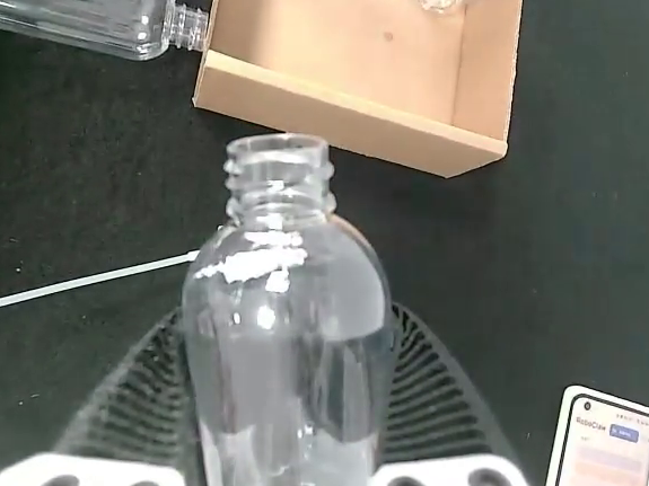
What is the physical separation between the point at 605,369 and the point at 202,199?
0.862 ft

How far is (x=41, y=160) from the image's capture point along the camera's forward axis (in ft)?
0.76

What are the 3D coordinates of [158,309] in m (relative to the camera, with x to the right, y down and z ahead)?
(-0.078, 0.031, 0.241)

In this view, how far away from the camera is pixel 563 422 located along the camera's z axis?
0.30 metres

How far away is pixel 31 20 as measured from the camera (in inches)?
9.15

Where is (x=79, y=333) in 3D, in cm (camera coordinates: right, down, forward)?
(-11.0, 4.0, 23.0)

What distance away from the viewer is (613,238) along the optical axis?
0.33 meters

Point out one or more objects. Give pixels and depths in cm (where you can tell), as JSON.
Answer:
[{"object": "cardboard box", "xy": [344, 113], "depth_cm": 22.7}, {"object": "phone", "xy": [608, 451], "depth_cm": 31.0}, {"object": "clear bottle", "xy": [280, 311]}]

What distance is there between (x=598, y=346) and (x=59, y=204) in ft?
1.02

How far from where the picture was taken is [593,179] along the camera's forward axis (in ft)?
1.07

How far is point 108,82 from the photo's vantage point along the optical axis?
243mm

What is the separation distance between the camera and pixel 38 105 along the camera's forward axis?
23.2cm

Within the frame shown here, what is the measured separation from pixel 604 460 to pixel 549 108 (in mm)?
219

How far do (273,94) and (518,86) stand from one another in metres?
0.17

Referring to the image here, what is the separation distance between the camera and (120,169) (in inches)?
9.49

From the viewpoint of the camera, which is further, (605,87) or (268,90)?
(605,87)

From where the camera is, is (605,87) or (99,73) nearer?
(99,73)
